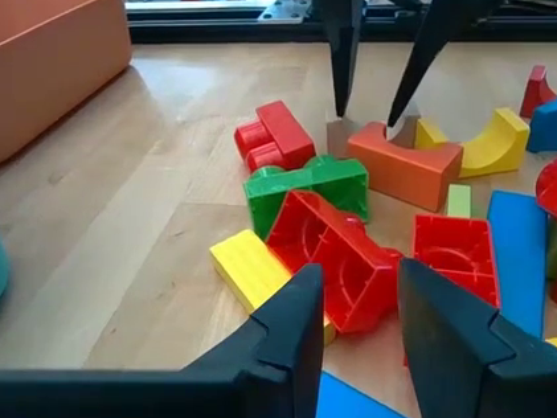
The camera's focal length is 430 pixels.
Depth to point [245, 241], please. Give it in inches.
8.4 in.
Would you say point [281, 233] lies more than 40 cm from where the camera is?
No.
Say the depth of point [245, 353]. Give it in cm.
6.3 cm.
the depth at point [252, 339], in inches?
2.7 in.
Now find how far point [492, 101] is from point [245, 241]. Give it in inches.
9.6 in.
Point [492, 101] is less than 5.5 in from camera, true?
No.
